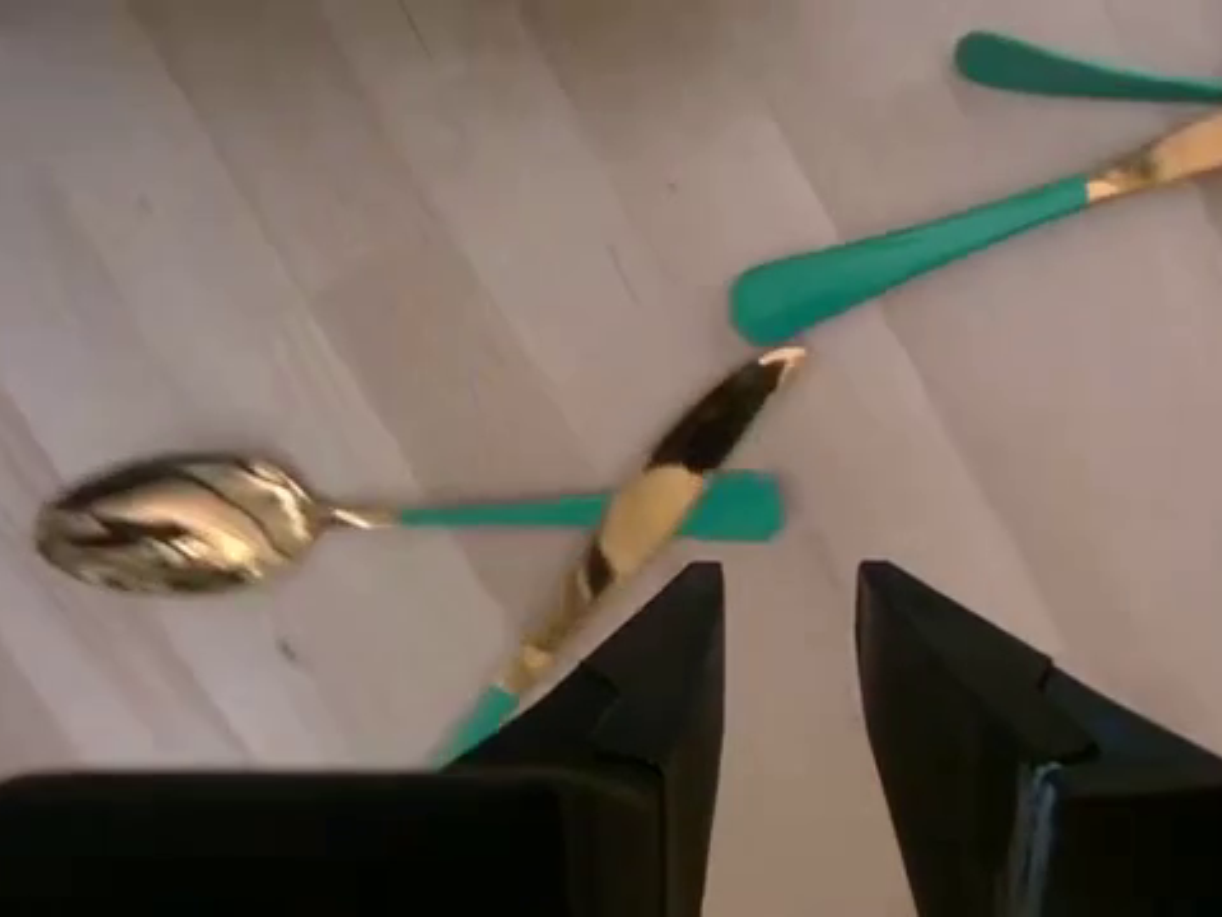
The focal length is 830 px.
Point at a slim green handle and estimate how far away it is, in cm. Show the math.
Location: (1004, 62)
Edges: (955, 52), (1212, 104)
Apparent span = √((1212 − 955)² + (104 − 52)²) = 262 px
Real span ≈ 7.2 cm
Depth = focal length × real span ÷ apparent span = 830 × 7.2 ÷ 262 = 22.8 cm
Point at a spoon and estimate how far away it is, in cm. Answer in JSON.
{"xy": [182, 523], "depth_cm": 22.2}
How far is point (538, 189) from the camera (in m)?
0.233
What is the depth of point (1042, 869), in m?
0.062
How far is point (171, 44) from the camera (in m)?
0.230
